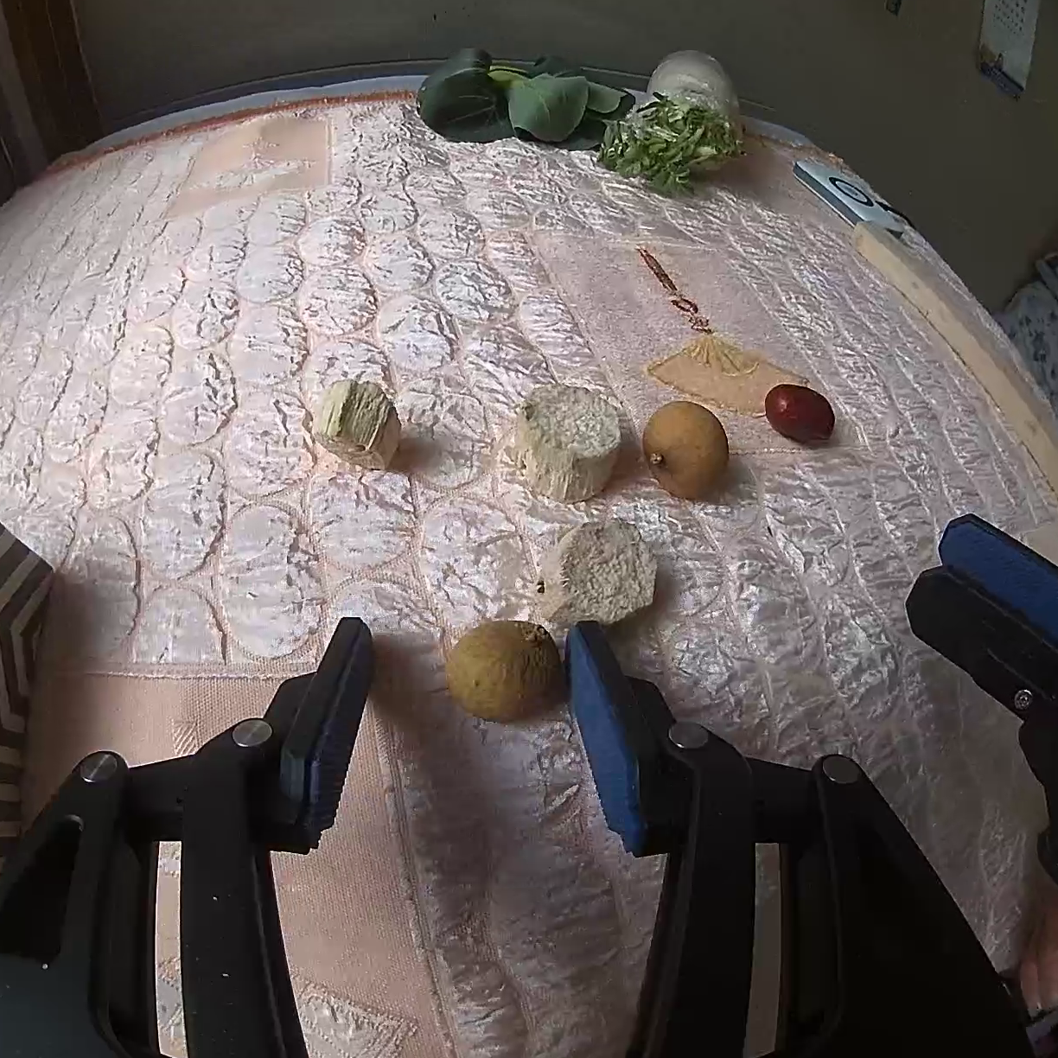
From the camera's view, which side of the tan round fruit at (504,671) faces away from the brown round fruit at (681,441), right or left, so a sideways reach there won't hit the brown round fruit at (681,441)?
1) right 2) left
2
If this photo were mirrored left-to-right, would the tan round fruit at (504,671) appear on the right or left of the brown round fruit at (681,441)?
1) left 2) right
2
